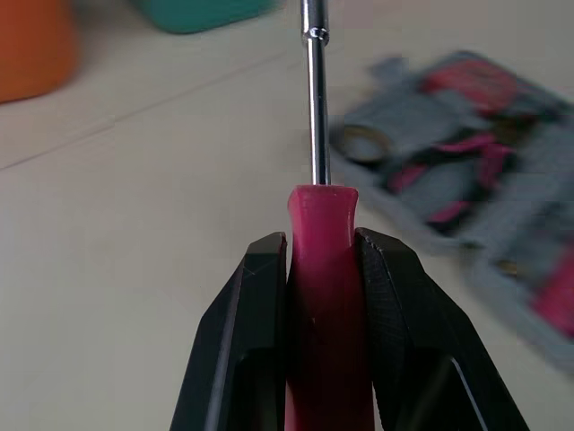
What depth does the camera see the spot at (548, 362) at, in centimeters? Roughly 17.2 centimeters from the viewpoint.
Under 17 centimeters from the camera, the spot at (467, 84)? no
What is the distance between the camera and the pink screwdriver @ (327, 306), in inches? That's 3.0 inches.
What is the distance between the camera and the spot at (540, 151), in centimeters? 24.7 centimeters or so.
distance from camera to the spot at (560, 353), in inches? That's 6.7 inches.
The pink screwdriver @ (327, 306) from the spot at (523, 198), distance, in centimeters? They're about 19.9 centimeters apart.
